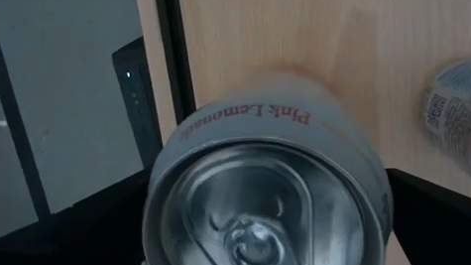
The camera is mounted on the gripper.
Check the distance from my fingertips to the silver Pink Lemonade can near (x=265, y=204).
about 3.4 cm
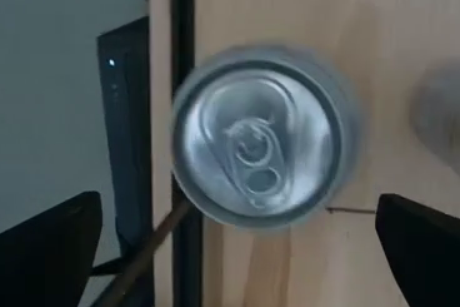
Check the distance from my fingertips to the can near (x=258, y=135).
about 2.6 cm
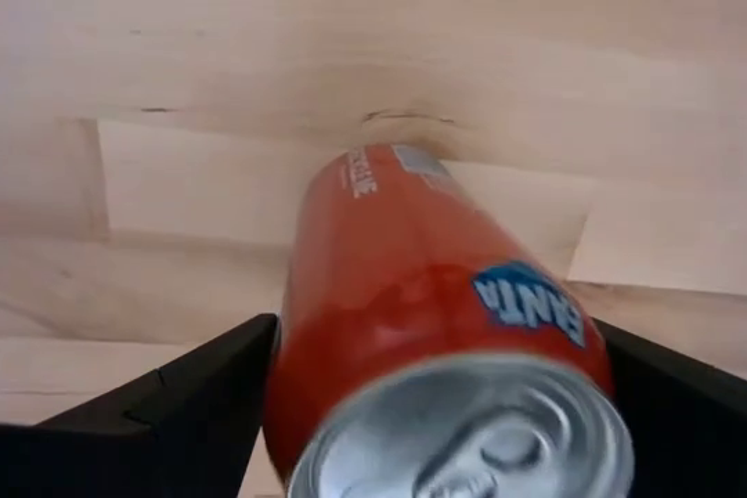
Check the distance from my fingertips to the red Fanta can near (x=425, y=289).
about 4.1 cm
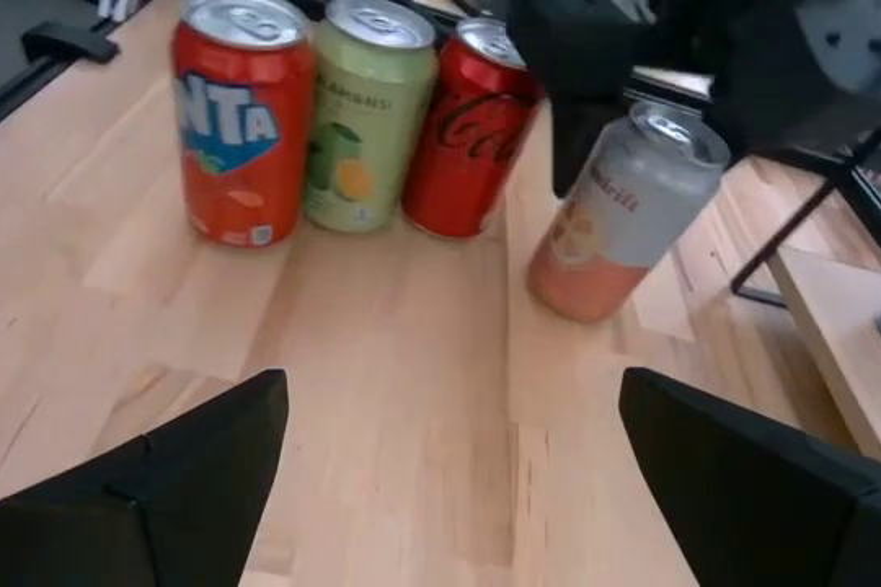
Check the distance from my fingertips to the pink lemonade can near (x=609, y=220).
about 20.8 cm
